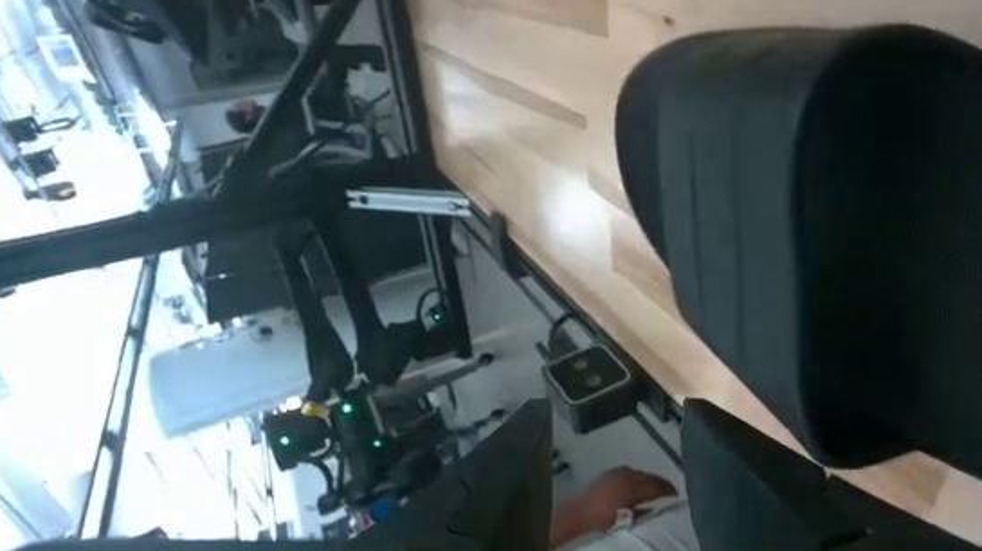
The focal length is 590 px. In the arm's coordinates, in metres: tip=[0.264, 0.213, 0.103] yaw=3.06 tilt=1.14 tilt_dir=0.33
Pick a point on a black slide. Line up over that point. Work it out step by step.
Black slide: at (878, 171)
Spot straight below the gripper: (917, 293)
Offset right in the picture ≈ -0.017 m
Offset up in the picture ≈ 0.025 m
Picture right, in the arm's axes = (cos(yaw), sin(yaw)) = (cos(3.06), sin(3.06)) = (-0.997, 0.082)
Picture up, in the arm's axes = (-sin(yaw), cos(yaw)) = (-0.082, -0.997)
Move = offset right · picture right + offset up · picture up = -0.017 · (-0.997, 0.082) + 0.025 · (-0.082, -0.997) = (0.015, -0.026) m
Goal = tip + move = (0.264, 0.213) + (0.015, -0.026) = (0.279, 0.187) m
Distance to move = √(0.015² + (-0.026)²) = 0.030 m
Lined up before moving (within 0.02 m)? 0.030 ≥ 0.02, so no
